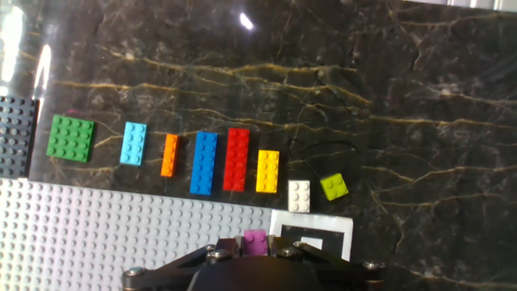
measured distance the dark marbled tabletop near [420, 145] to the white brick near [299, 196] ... 108 millimeters
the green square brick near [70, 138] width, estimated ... 33 millimeters
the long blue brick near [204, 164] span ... 48 millimeters
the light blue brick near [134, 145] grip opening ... 17 millimeters
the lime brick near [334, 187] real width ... 18 millimeters
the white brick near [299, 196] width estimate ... 16 millimeters
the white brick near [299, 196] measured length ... 25 millimeters
